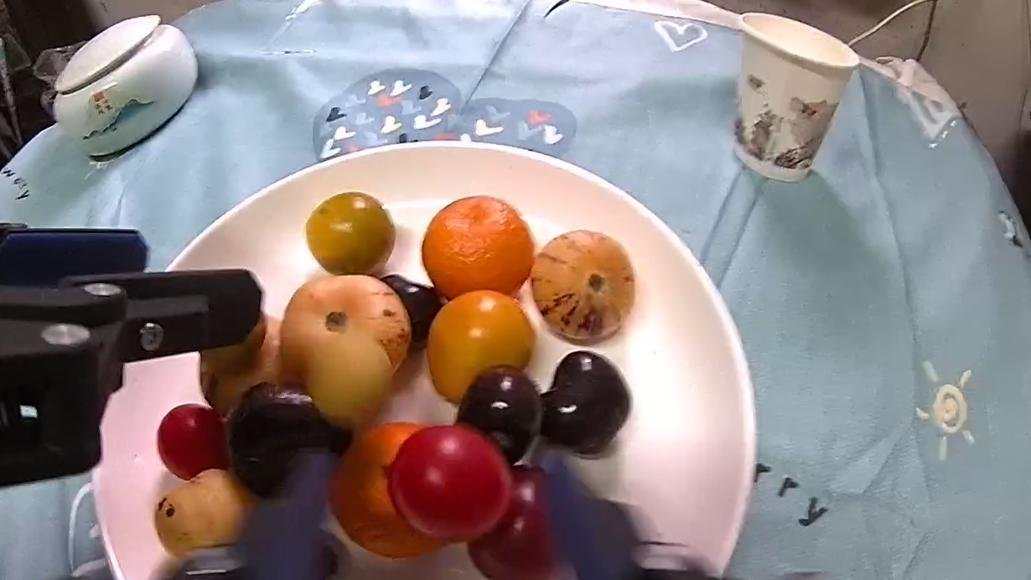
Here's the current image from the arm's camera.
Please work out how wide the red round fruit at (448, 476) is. 3.0 centimeters
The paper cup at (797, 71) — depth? 18.3 centimeters
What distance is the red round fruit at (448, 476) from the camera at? 11.8 centimeters
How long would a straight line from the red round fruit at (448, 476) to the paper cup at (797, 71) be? 24.5 centimeters
